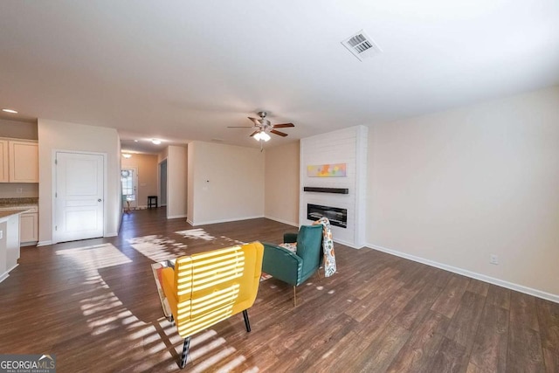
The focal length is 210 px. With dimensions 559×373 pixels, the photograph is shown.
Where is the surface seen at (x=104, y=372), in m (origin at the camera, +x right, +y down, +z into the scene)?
(-1.31, 1.40, 1.55)

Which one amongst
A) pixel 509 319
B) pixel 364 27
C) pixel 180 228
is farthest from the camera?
pixel 180 228

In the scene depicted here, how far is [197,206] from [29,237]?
3.52 meters

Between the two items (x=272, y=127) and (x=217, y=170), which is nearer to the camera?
(x=272, y=127)

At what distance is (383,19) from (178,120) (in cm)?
402

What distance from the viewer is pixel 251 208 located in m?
7.84

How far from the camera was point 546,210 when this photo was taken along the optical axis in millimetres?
2719

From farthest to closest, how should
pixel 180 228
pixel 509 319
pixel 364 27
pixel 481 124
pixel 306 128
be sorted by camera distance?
pixel 180 228, pixel 306 128, pixel 481 124, pixel 509 319, pixel 364 27

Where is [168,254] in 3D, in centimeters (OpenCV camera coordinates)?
(-212, 130, 393)

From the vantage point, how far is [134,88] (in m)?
2.85

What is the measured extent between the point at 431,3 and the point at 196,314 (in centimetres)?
290

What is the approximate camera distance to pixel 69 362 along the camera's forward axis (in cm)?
161

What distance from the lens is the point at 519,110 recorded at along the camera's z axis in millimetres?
2898

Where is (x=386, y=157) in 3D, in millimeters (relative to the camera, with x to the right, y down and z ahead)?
(2253, -607, 4340)

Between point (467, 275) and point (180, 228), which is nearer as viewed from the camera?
point (467, 275)

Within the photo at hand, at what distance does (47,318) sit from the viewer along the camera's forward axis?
211cm

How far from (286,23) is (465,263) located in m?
4.26

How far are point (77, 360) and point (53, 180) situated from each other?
459cm

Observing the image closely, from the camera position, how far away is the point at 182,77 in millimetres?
2535

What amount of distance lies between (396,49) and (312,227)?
2.10m

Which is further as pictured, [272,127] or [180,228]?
[180,228]

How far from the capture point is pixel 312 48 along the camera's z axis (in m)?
1.98

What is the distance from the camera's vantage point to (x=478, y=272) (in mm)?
3221
